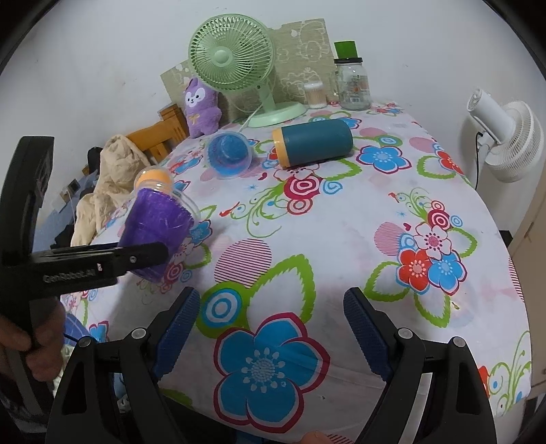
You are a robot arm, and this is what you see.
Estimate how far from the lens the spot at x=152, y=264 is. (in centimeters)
14.7 centimetres.

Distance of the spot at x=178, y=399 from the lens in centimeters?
11.7 centimetres.

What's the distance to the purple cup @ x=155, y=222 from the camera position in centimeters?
16.2 centimetres.

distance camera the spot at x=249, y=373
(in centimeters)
12.6 centimetres.

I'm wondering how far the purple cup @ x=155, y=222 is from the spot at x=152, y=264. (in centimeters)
3.8 centimetres.

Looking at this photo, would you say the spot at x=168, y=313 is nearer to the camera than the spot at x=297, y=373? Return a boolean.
True

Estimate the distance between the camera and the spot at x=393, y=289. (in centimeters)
13.8 centimetres.

